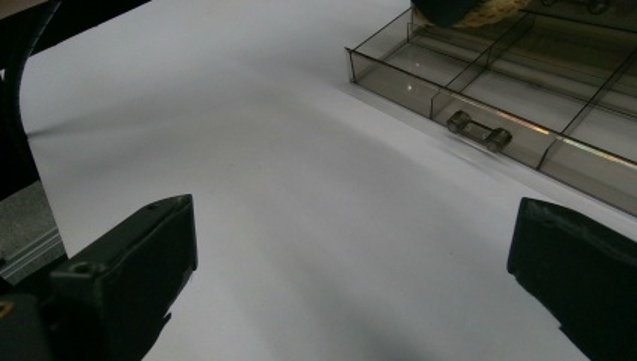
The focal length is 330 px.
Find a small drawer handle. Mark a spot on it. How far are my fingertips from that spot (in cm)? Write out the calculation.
Where the fingertips would meet: at (343, 199), depth ≈ 11.2 cm
Small drawer handle: at (495, 139), depth ≈ 17.8 cm
Ahead = object depth - fingertip depth = 17.8 - 11.2 = 6.6 cm
Right of the fingertips ≈ 8.8 cm
Down from the fingertips ≈ -2.9 cm
Total distance = √(ahead² + right² + down²) = √(6.6² + 8.8² + (-2.9)²) = 11.4 cm
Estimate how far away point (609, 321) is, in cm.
6.1
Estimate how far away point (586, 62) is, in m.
0.223
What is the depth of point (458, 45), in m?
0.267
